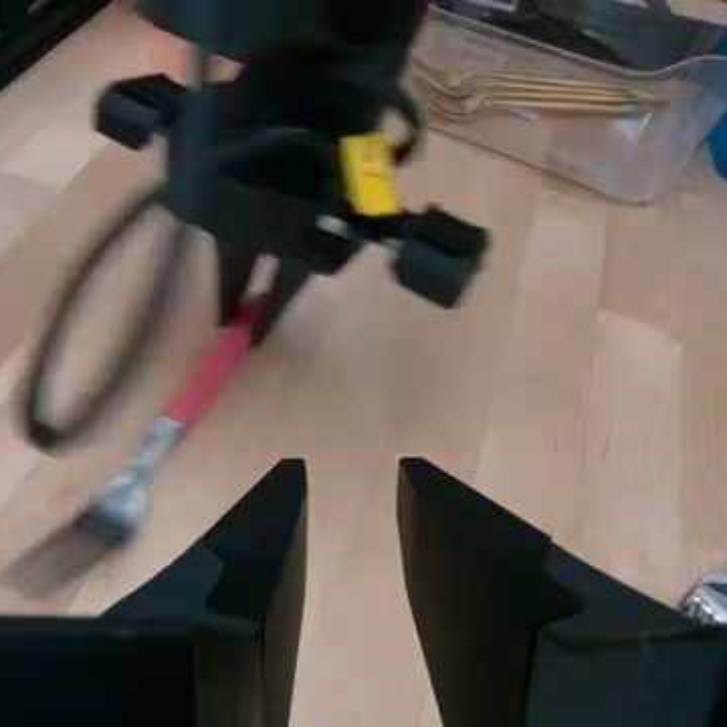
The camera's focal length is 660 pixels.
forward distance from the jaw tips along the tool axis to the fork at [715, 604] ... 4.9 inches
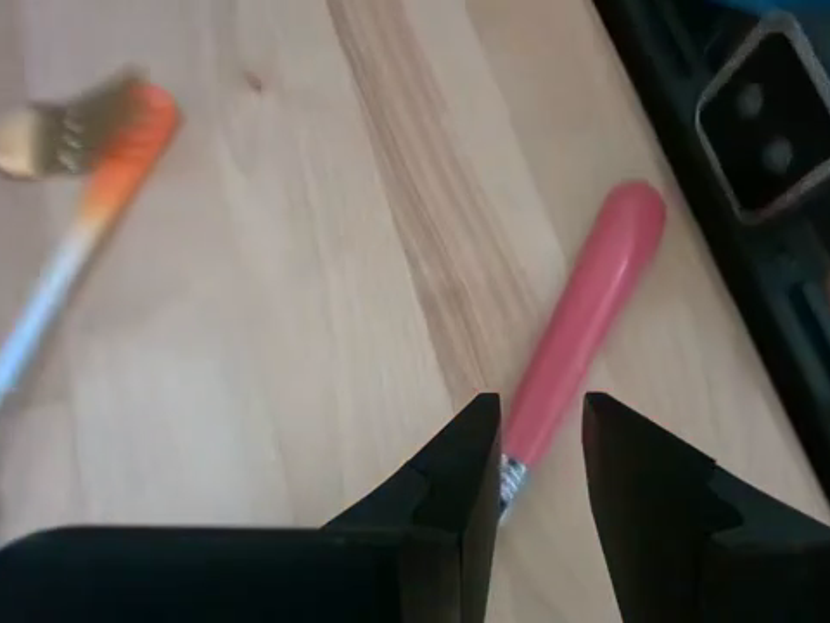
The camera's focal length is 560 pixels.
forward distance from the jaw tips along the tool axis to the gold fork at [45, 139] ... 2.9 inches
